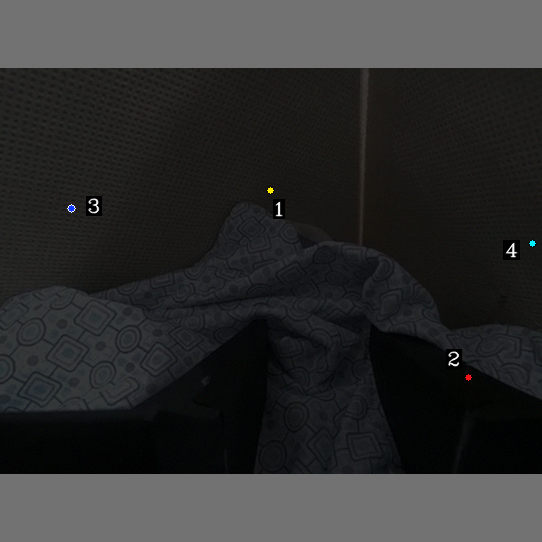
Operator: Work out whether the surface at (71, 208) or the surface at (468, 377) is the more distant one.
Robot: the surface at (71, 208)
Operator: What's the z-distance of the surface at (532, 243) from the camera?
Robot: approximately 11.9 centimeters
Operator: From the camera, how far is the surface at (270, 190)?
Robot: approximately 16.6 centimeters
